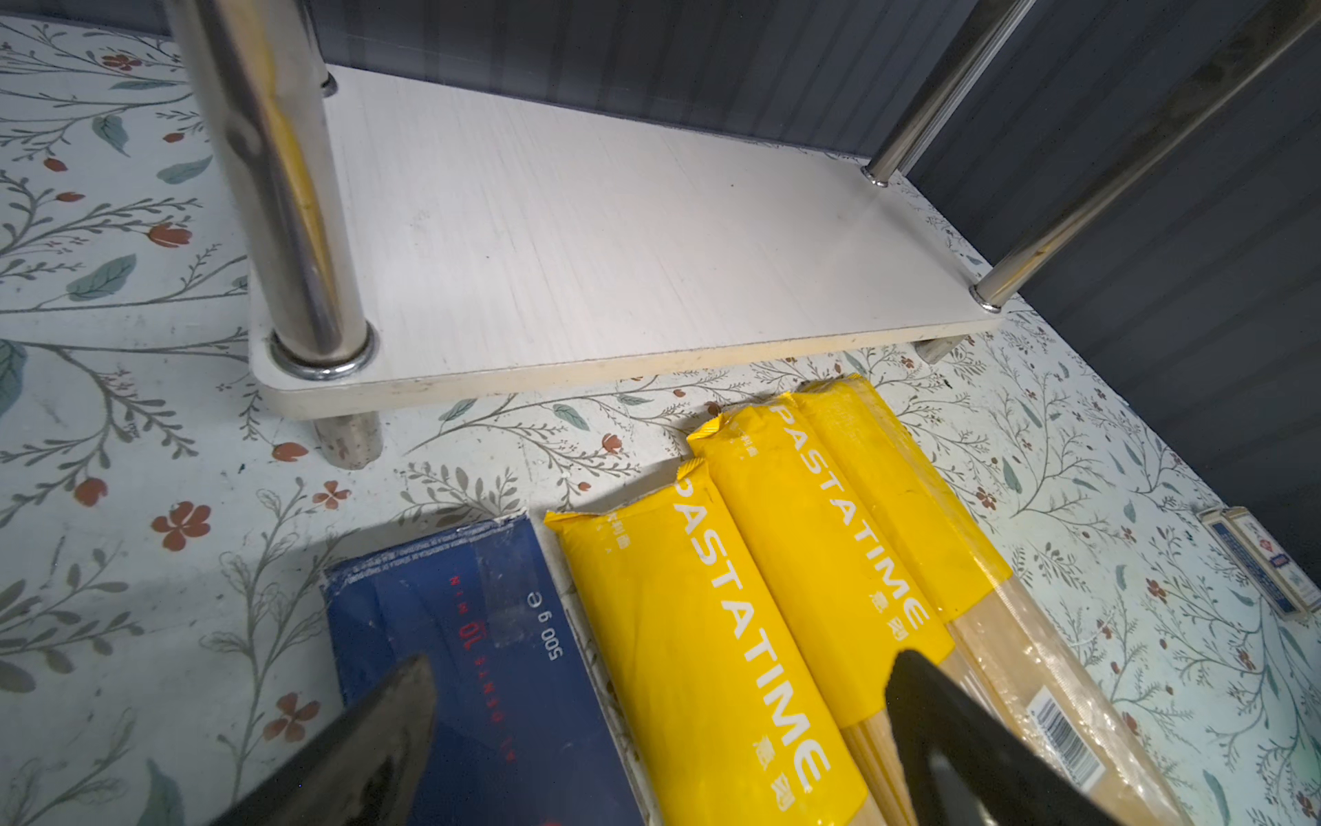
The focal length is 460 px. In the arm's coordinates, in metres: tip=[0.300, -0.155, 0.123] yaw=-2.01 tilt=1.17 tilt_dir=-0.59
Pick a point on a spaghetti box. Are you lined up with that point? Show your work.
Spaghetti box: at (451, 597)
Spot straight below the gripper: (579, 733)
Error right in the picture ≈ -0.048 m
Error up in the picture ≈ 0.035 m
Picture right, in the arm's axes = (cos(yaw), sin(yaw)) = (cos(-2.01), sin(-2.01)) = (-0.425, -0.905)
Picture up, in the arm's axes = (-sin(yaw), cos(yaw)) = (0.905, -0.425)
Move = error right × picture right + error up × picture up = -0.048 × (-0.425, -0.905) + 0.035 × (0.905, -0.425) = (0.052, 0.029) m
Goal = tip + move = (0.300, -0.155) + (0.052, 0.029) = (0.352, -0.126) m
Distance to move = √(0.052² + 0.029²) = 0.060 m
Lined up (within 0.02 m)? 0.060 ≥ 0.02, so no
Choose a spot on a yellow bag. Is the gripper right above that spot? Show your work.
Yellow bag: at (745, 755)
Spot straight below the gripper: (579, 733)
Error right in the picture ≈ 0.065 m
Error up in the picture ≈ -0.004 m
Picture right, in the arm's axes = (cos(yaw), sin(yaw)) = (cos(-2.01), sin(-2.01)) = (-0.425, -0.905)
Picture up, in the arm's axes = (-sin(yaw), cos(yaw)) = (0.905, -0.425)
Move = error right × picture right + error up × picture up = 0.065 × (-0.425, -0.905) + (-0.004) × (0.905, -0.425) = (-0.031, -0.057) m
Goal = tip + move = (0.300, -0.155) + (-0.031, -0.057) = (0.269, -0.212) m
Distance to move = √((-0.031)² + (-0.057)²) = 0.065 m
Lined up (within 0.02 m)? 0.065 ≥ 0.02, so no
